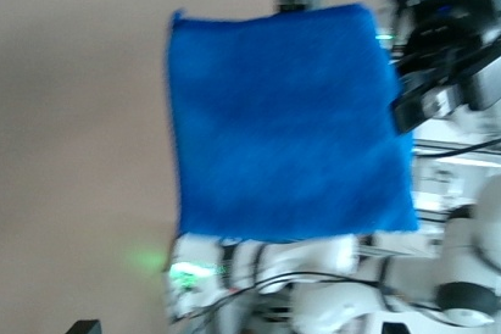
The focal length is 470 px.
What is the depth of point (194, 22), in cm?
37.7
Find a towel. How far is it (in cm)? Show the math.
Pixel: (290, 150)
Opposite edges: (284, 13), (297, 240)
Size in pixels = √((297 - 284)² + (240 - 13)²) = 227 px
Real size ≈ 18.0 cm
Depth = focal length · real size / size in pixels = 470 · 18.0 / 227 = 37.3 cm
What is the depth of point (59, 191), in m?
0.711
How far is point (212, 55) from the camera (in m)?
0.376
